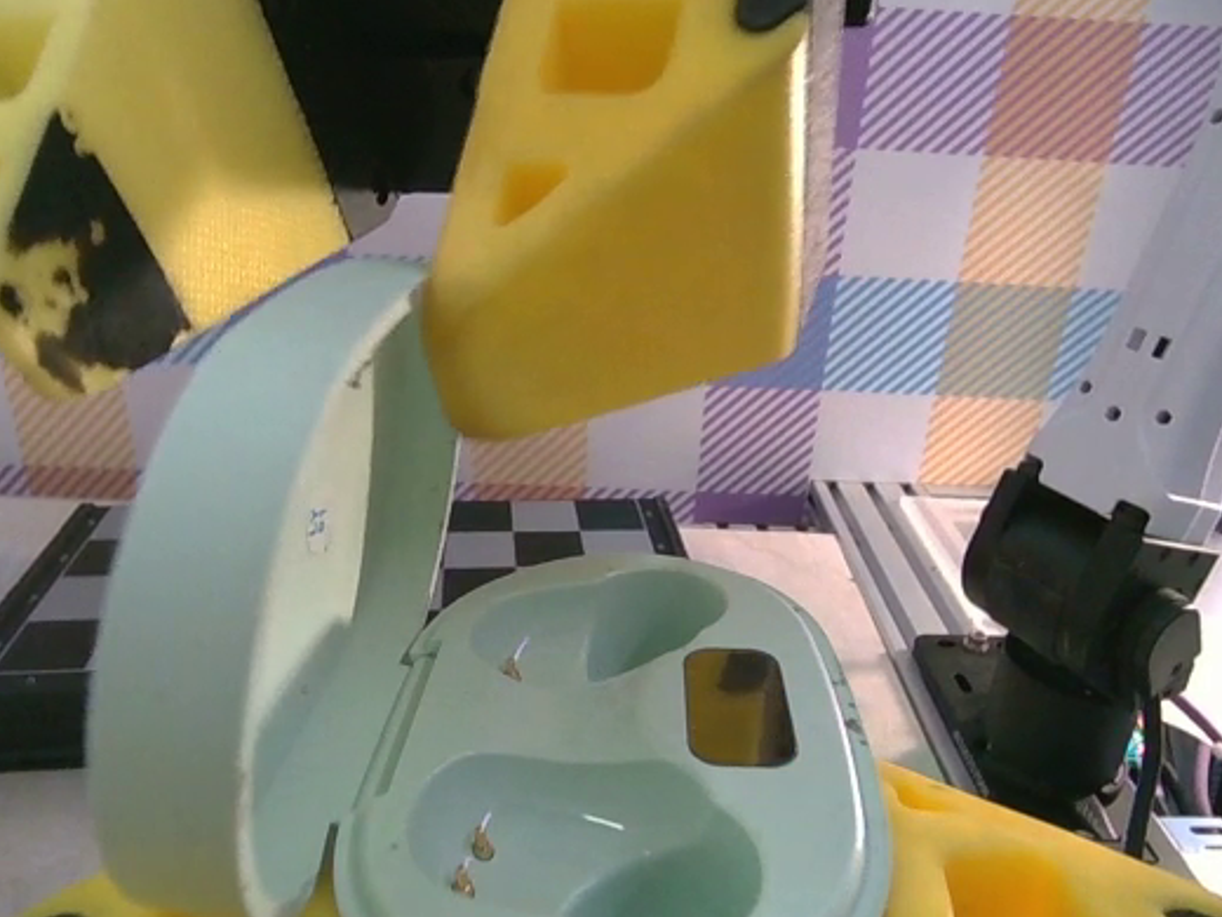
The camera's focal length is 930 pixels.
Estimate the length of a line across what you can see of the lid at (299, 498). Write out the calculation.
Physical size ~ 4.5 cm
Edge pixels: (164, 906), (379, 262)
Size in the image = sqrt((379 - 164)**2 + (906 - 262)**2) = 679 px
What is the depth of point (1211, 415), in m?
0.337
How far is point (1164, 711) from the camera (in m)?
0.486
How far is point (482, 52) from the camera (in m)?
0.134
